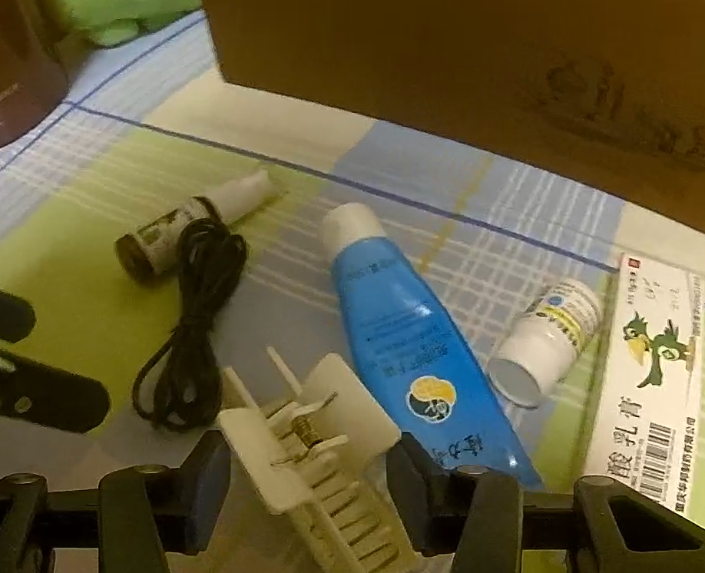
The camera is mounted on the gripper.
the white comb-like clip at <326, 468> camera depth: 13.2 centimeters
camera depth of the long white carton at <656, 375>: 17.9 centimeters
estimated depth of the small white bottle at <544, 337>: 19.6 centimeters
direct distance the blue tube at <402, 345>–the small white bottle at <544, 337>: 5.1 centimeters
